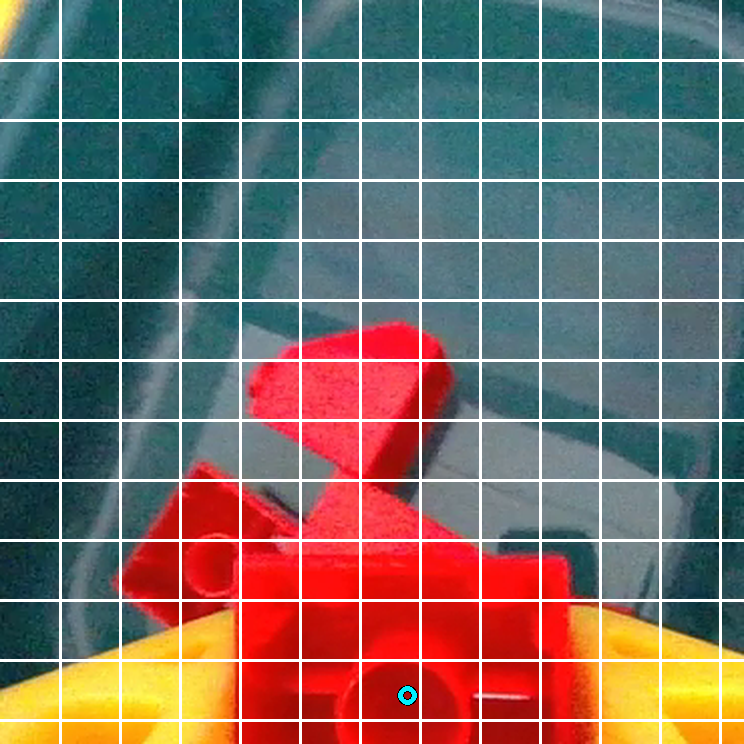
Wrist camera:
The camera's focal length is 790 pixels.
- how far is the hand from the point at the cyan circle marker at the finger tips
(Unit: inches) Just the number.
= 0.8
